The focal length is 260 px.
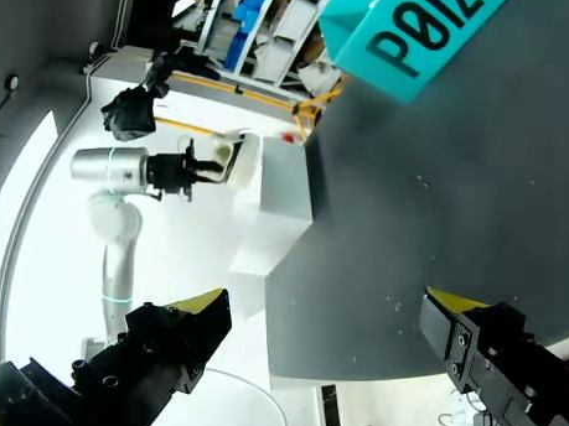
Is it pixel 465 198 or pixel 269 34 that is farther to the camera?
pixel 269 34

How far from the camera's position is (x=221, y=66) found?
88.75 inches

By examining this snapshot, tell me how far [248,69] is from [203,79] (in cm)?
61.5

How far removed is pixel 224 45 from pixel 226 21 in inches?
12.49

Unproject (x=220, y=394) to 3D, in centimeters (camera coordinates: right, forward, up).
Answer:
(-44.2, 129.1, -110.0)

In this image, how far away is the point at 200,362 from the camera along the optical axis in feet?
0.284

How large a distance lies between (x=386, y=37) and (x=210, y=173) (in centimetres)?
42.7

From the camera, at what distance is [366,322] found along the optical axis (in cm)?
39.2

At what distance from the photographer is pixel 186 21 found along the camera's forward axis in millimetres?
3600

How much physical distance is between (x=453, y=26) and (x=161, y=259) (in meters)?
1.838

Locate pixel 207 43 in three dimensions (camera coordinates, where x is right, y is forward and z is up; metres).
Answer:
(-0.859, 2.193, 1.686)

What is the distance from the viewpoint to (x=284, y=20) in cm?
173.5

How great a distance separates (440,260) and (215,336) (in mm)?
288

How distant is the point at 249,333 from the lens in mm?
1534

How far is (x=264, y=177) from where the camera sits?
0.681 metres

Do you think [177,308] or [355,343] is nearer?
[177,308]

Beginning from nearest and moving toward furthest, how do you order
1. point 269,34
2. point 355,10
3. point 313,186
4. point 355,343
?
1. point 355,343
2. point 355,10
3. point 313,186
4. point 269,34

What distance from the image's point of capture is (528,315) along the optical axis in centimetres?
15.4

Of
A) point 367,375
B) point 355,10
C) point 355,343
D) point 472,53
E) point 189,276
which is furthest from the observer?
point 189,276

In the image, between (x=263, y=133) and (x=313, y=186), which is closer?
(x=313, y=186)

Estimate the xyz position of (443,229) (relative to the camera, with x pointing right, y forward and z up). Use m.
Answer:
(0.198, 0.286, -0.023)

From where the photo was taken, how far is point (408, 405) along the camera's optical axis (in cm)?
94.7

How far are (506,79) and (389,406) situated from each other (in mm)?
1527
